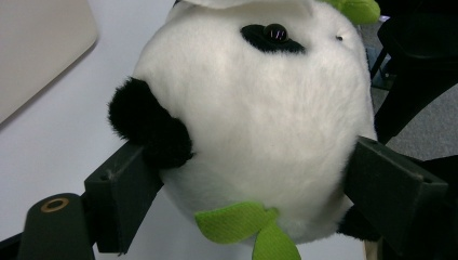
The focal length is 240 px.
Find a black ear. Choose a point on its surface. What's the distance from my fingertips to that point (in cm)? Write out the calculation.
Where the fingertips would meet: at (248, 145), depth ≈ 11.4 cm
Black ear: at (144, 122), depth ≈ 8.2 cm
Ahead = object depth - fingertip depth = 8.2 - 11.4 = -3.2 cm
Right of the fingertips ≈ -3.9 cm
Down from the fingertips ≈ -1.0 cm
Straight-line distance = √(ahead² + right² + down²) = √((-3.2)² + (-3.9)² + (-1.0)²) = 5.1 cm
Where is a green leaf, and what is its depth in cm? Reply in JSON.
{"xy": [243, 224], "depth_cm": 7.9}
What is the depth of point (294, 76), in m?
0.08
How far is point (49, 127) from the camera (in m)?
0.23
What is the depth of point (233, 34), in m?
0.08
